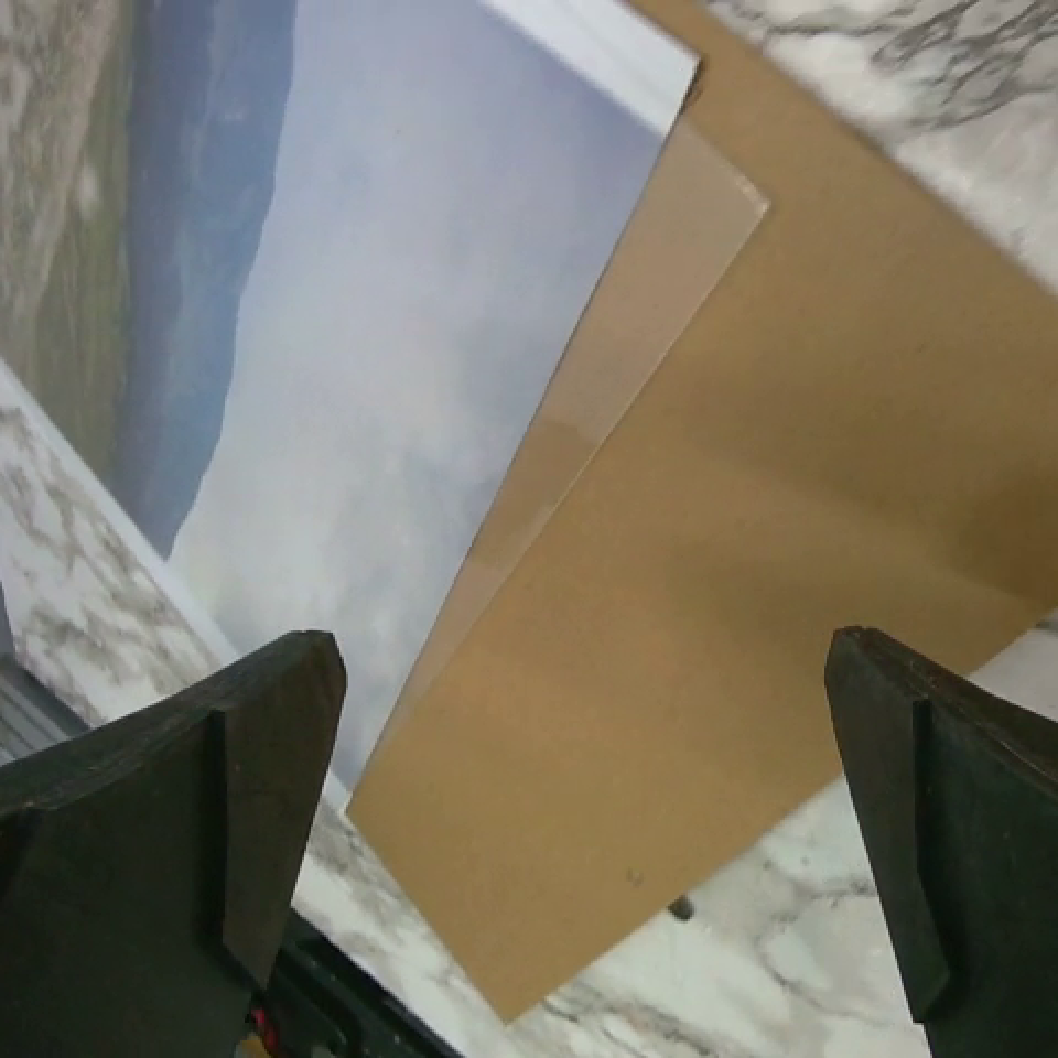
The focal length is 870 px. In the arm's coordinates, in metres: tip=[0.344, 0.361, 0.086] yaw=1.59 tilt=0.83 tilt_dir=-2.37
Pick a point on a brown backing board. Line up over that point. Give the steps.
Brown backing board: at (880, 435)
Spot straight below the gripper: (759, 552)
Gap right in the picture ≈ 0.026 m
Gap up in the picture ≈ 0.030 m
Picture right, in the arm's axes = (cos(yaw), sin(yaw)) = (cos(1.59), sin(1.59)) = (-0.019, 1.000)
Picture up, in the arm's axes = (-sin(yaw), cos(yaw)) = (-1.000, -0.019)
Move = gap right * picture right + gap up * picture up = 0.026 * (-0.019, 1.000) + 0.030 * (-1.000, -0.019) = (-0.030, 0.025) m
New position = tip + move = (0.344, 0.361) + (-0.030, 0.025) = (0.314, 0.386) m
Distance to move = sqrt((-0.030)^2 + 0.025^2) = 0.039 m
Lined up before the move (within 0.02 m)? 0.039 >= 0.02, so no
